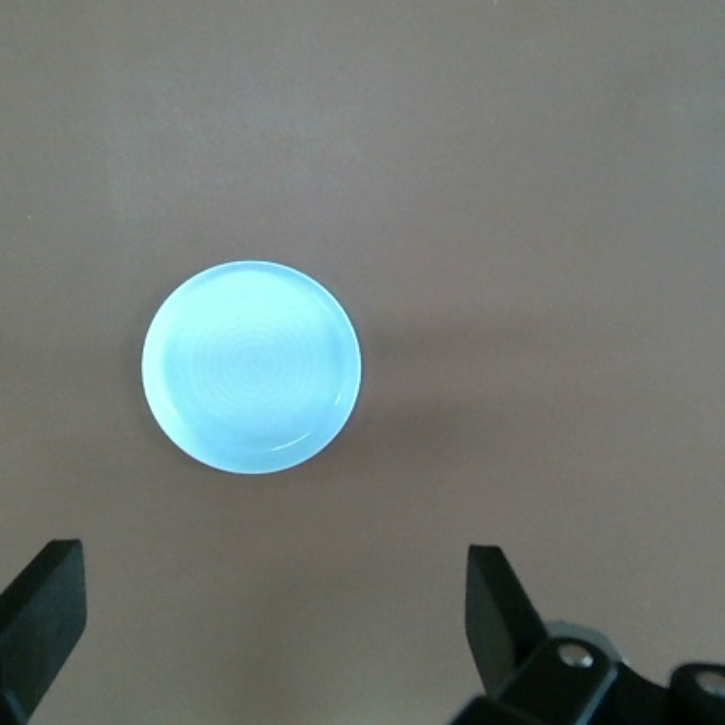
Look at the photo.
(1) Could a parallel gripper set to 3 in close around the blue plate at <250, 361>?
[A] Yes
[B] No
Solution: B
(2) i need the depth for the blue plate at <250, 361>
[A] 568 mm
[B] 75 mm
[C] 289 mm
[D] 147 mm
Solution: A
